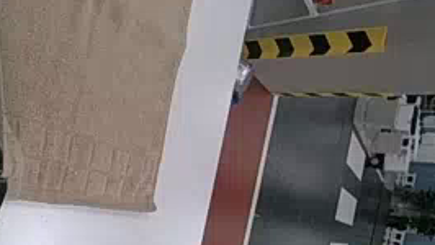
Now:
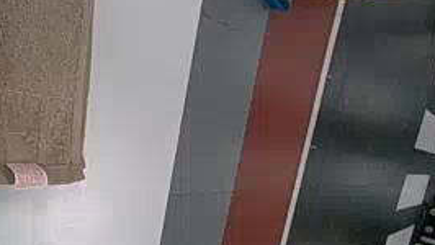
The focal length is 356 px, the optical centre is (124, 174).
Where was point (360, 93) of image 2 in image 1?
[292, 172]
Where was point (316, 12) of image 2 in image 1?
[258, 104]
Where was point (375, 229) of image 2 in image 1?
out of view
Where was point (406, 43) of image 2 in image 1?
[323, 132]
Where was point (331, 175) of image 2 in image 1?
[270, 242]
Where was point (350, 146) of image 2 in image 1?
[285, 216]
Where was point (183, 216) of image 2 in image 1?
out of view
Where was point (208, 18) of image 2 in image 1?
hidden
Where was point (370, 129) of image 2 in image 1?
[300, 203]
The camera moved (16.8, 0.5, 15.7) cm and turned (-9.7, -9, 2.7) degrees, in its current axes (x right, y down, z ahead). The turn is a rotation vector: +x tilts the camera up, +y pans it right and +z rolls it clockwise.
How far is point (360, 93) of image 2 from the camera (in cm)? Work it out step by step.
Same point in image 1: (292, 172)
Lens distortion: small
Without the rotation = (292, 172) rotated by (9.7, 9, -2.7) degrees = (369, 98)
Disparity in x = 369 - 360 = 9 px, too small to triangulate
Depth ≈ 312.9 cm
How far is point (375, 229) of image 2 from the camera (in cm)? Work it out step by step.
Same point in image 1: out of view, so can't triangulate
Depth ≈ 469.2 cm
